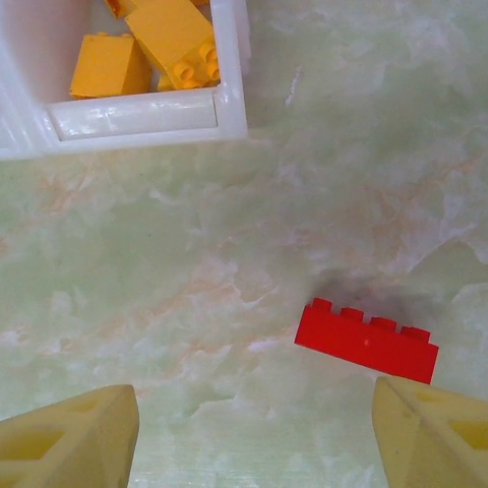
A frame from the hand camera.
(1) Toward which side of the frame must the white tray located at (131, 114) be moved to get to the loose red brick located at (366, 341)? Say left or right.
Solution: right
(2) in the photo, does the white tray located at (131, 114) have to go down or up to get to the loose red brick located at (366, 341)?
Solution: down
(3) Is the loose red brick located at (366, 341) too wide to fit in a gripper that opens to 37 millimetres? Return a boolean.
Solution: false
